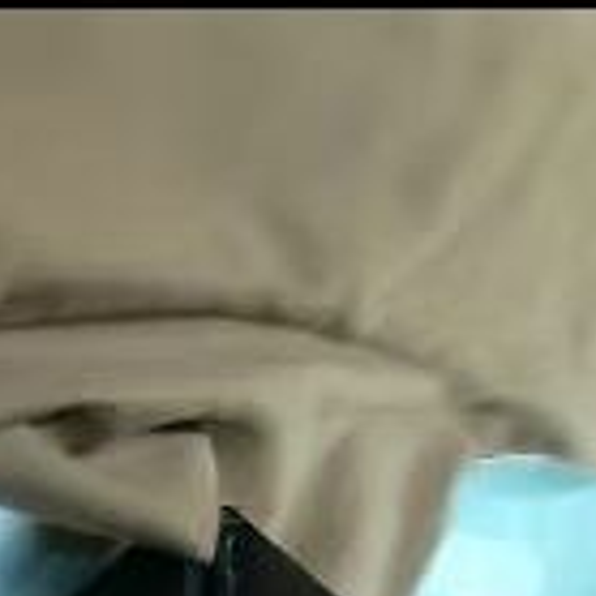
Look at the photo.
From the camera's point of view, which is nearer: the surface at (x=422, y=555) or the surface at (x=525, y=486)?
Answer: The surface at (x=422, y=555).
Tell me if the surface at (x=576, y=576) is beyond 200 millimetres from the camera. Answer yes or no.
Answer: Yes.
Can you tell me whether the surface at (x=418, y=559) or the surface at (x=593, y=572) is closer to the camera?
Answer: The surface at (x=418, y=559).
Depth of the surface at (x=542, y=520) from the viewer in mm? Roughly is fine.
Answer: Around 365 millimetres.
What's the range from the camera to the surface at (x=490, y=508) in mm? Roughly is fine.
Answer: Around 333 millimetres.
